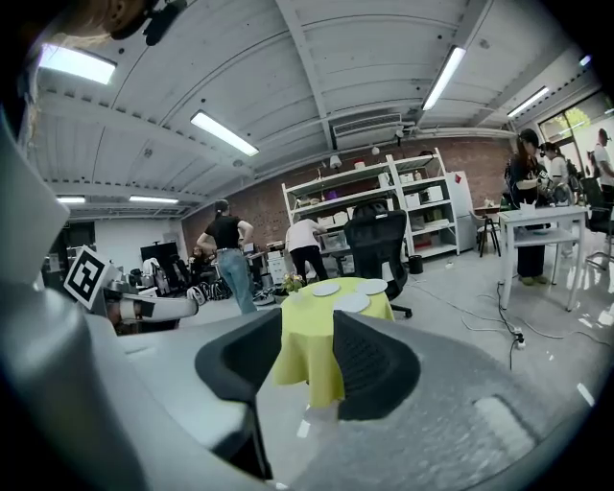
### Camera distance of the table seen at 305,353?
around 0.45 m

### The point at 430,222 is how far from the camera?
around 2.22 m

